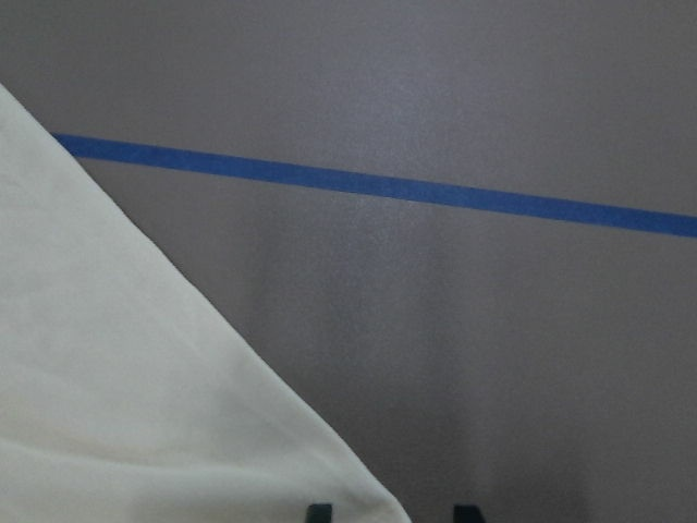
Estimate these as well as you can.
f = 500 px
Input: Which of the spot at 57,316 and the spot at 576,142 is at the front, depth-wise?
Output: The spot at 57,316
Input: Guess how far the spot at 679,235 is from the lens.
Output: Around 8 in
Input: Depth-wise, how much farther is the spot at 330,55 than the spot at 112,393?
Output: Around 3 in
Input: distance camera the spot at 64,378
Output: Around 7 in
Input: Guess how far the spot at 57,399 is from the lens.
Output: Around 7 in
